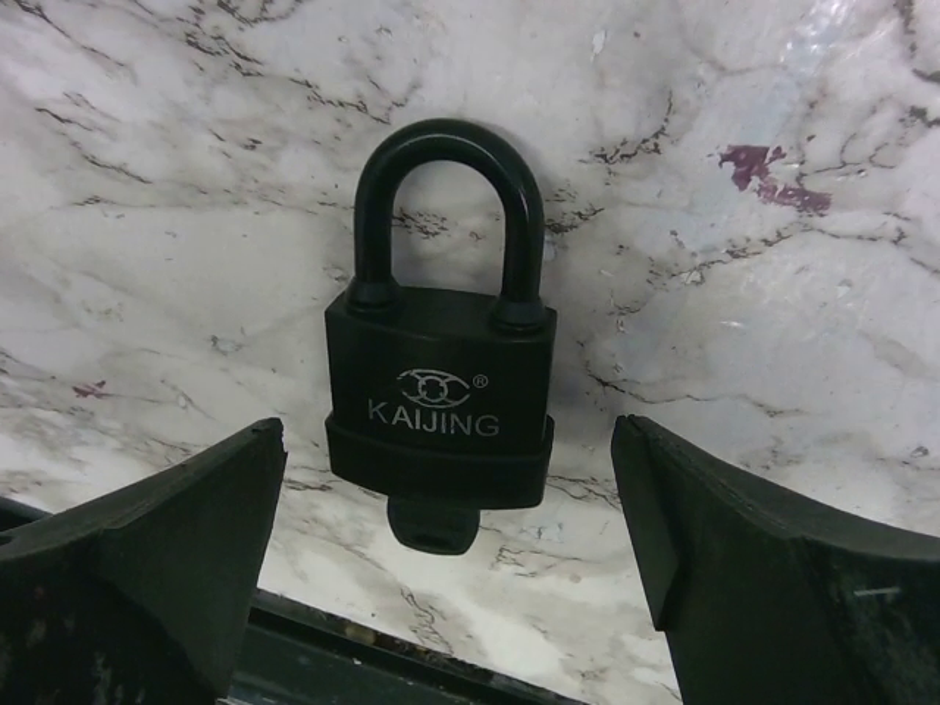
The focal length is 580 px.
**After a forward step of 4 centimeters, would the gripper's fingertips sit beyond the shackle?
[a] Yes [b] No**
[a] Yes

**Moving the black padlock toward the shackle: up or down, as seen in the picture?
[a] down [b] up**
[b] up

